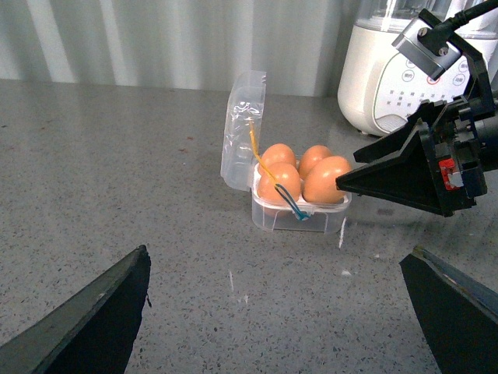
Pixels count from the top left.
> Determine whether the box at (239, 173) lies to the right or left of the gripper in image coordinates.
left
> Would the gripper's fingertips be short of the top egg at (278, 152) after a 0.42 metres push forward?
no
> Assuming the gripper stays put, which way should the top egg at (278, 152) be moved to align with it? Answer left or right.
left
